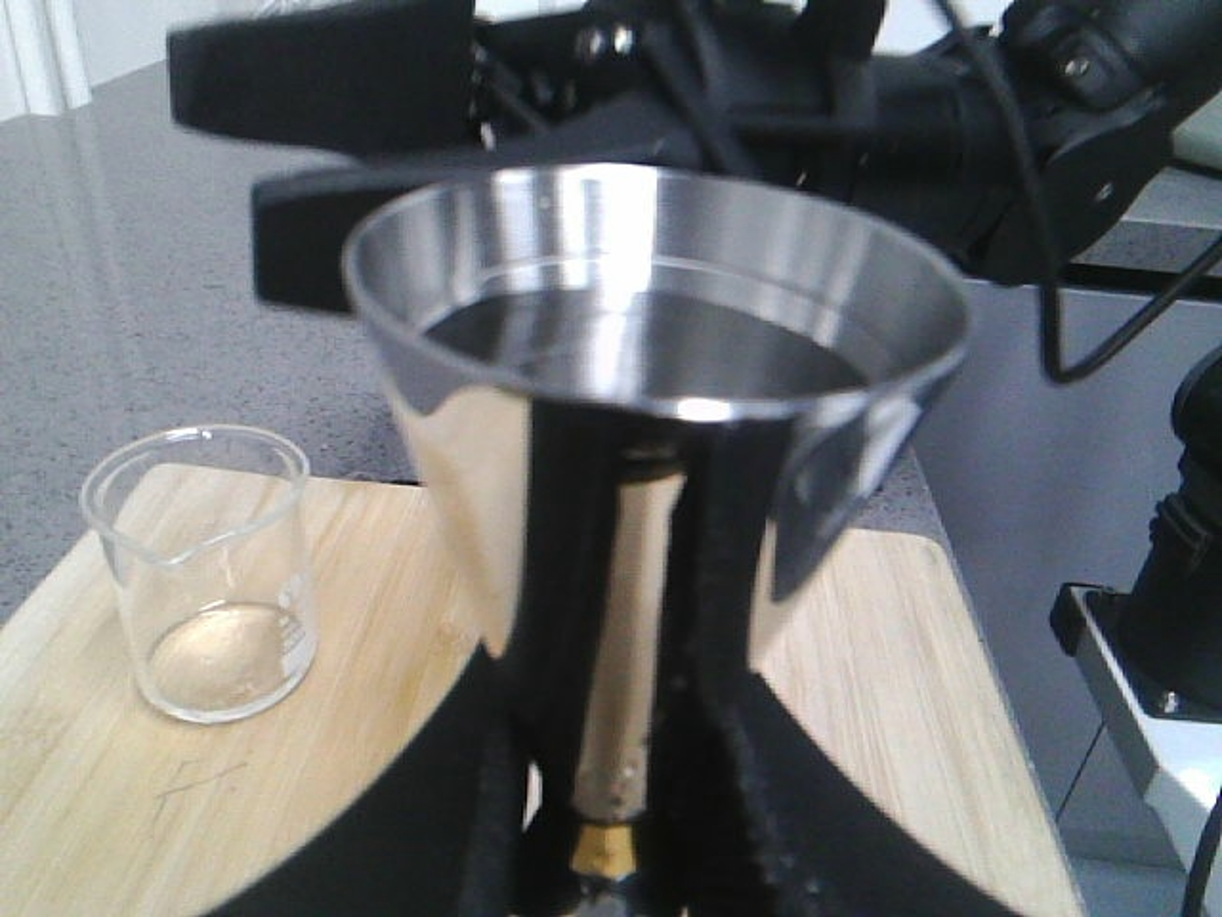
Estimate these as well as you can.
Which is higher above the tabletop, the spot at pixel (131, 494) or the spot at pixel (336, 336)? the spot at pixel (131, 494)
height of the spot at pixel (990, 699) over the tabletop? 21 mm
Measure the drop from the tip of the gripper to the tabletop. 128 mm
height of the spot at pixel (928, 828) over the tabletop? 20 mm
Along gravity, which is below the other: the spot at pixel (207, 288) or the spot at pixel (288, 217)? the spot at pixel (207, 288)
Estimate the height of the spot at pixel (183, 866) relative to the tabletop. 19 mm
